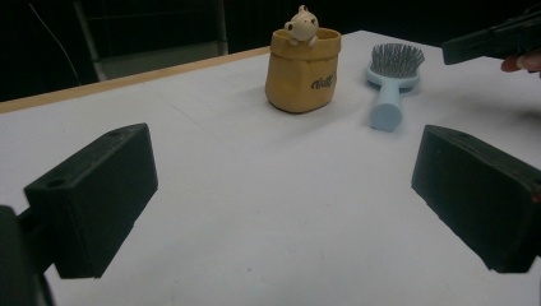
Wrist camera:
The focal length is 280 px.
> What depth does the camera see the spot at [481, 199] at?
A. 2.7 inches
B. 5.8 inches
A. 2.7 inches
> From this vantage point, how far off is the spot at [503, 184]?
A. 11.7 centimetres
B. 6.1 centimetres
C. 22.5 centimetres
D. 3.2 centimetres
B. 6.1 centimetres
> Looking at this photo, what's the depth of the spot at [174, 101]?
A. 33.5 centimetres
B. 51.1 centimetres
A. 33.5 centimetres
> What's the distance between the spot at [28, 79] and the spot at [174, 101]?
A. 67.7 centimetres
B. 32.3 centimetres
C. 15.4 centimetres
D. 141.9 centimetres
D. 141.9 centimetres
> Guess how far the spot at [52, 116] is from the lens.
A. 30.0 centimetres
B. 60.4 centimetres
A. 30.0 centimetres
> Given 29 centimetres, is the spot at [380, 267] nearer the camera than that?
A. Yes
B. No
A. Yes
